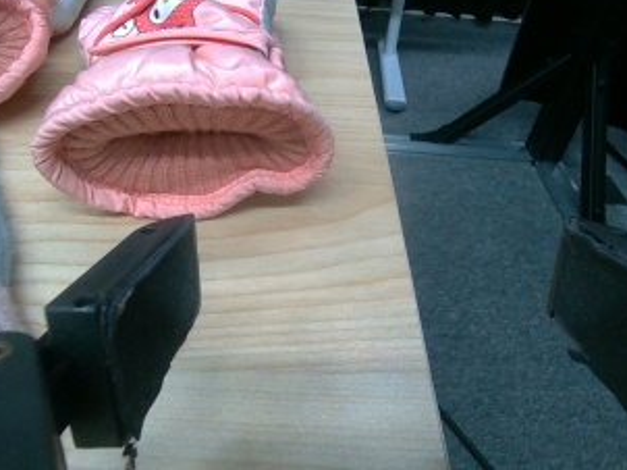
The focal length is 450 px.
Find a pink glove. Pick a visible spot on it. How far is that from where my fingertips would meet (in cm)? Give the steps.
Where the fingertips would meet: at (365, 246), depth ≈ 11.2 cm
Pink glove: at (185, 127), depth ≈ 15.1 cm
Forward = object depth - fingertip depth = 15.1 - 11.2 = 3.9 cm
Right of the fingertips ≈ -5.7 cm
Down from the fingertips ≈ -3.7 cm
Distance = √(forward² + right² + down²) = √(3.9² + (-5.7)² + (-3.7)²) = 7.8 cm
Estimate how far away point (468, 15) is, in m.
2.06
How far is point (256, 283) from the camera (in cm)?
15.2
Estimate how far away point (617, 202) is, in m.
1.17
